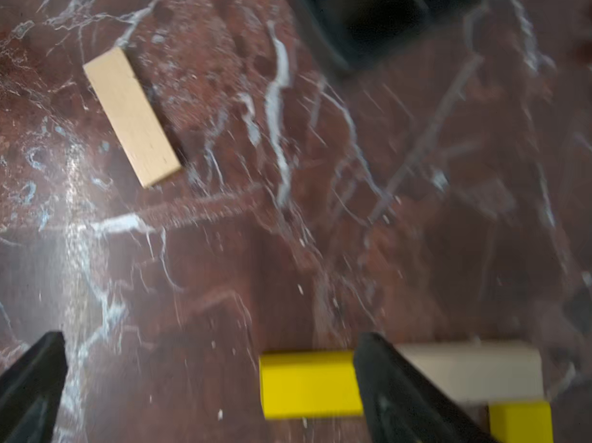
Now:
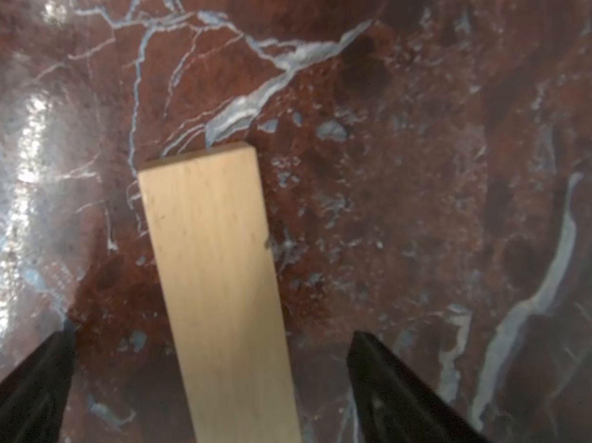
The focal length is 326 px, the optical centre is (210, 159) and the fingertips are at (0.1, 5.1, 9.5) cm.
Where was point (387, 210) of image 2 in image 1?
[192, 62]
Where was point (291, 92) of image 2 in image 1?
[137, 30]
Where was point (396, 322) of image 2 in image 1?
[215, 108]
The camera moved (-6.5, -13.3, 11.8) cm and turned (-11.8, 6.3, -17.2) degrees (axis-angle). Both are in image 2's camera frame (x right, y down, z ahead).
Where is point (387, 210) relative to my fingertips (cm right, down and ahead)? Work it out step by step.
In image 1: (192, 62)
Lens distortion: small
Without the rotation = (192, 62) rotated by (11.8, -6.3, 17.2) degrees = (196, -24)
Shift in y = -24 - 210 = -234 px
Pixels from centre = -24 - 159 = -183 px
Depth = (focal length * move down - pixels from centre * move ahead) / shift = (326 * (-13.3) - (-183) * 11.8) / (-234) = (-4335.8 - (-2159.4)) / (-234) = -2176.4 / (-234) = 9.3 cm
Right of the camera = (x - centre x) * depth / focal length = (387 - 210) * 9.3 / 326 = 5.0 cm
Down from the camera = (y - centre y) * depth / focal length = (210 - 159) * 9.3 / 326 = 1.5 cm
Offset = (right, down, depth) - fingertips = (5.0, 1.5, 9.3) - (0.1, 5.1, 9.5) = (4.9, -3.6, -0.2) cm
Between the fingers? no
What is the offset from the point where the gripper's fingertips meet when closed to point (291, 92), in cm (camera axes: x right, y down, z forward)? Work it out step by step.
In image 1: (137, 30)
Lens distortion: small, but non-square pixels can throw off triangulation
Depth ~ 9.2 cm
Right of the camera ~ 2.3 cm
Down from the camera ~ -1.7 cm
Offset = (right, down, depth) - fingertips = (2.3, -1.7, 9.2) - (0.1, 5.1, 9.5) = (2.2, -6.8, -0.3) cm
Between the fingers? no
